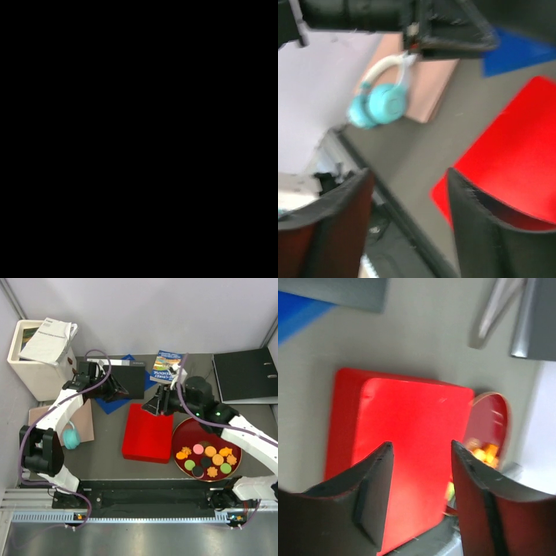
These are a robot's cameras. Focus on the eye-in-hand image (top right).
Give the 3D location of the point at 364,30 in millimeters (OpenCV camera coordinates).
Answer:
(-57, -119, 257)

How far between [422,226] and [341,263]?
1.314 feet

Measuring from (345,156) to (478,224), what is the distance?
0.629 meters

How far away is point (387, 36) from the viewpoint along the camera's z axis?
2.281 feet

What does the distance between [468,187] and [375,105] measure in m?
0.413

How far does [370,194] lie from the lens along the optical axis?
0.143 metres

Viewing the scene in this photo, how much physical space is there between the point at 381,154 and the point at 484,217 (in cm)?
52.0

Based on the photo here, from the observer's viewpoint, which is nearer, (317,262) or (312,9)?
(317,262)

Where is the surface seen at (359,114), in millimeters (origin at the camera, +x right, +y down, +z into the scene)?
(-133, -57, 549)

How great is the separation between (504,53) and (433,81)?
0.510ft

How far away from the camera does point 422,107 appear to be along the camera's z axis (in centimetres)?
52.0

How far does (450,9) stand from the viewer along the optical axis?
0.789 ft

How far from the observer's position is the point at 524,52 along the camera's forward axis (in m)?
0.419

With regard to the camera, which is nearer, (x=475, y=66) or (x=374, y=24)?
(x=374, y=24)

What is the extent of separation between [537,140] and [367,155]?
1.395 feet

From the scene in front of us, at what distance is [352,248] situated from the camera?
0.328 feet

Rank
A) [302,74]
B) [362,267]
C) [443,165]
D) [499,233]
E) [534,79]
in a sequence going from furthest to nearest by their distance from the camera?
[302,74] → [362,267] → [443,165] → [534,79] → [499,233]

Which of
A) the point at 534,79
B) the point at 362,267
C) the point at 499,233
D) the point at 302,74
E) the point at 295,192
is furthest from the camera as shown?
the point at 302,74

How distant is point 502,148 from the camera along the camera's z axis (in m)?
0.335

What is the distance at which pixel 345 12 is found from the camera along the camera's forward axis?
0.237 metres

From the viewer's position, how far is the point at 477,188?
110 millimetres

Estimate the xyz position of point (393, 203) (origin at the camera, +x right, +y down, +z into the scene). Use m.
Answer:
(-0.053, 0.145, 0.526)

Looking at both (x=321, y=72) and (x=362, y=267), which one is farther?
(x=321, y=72)
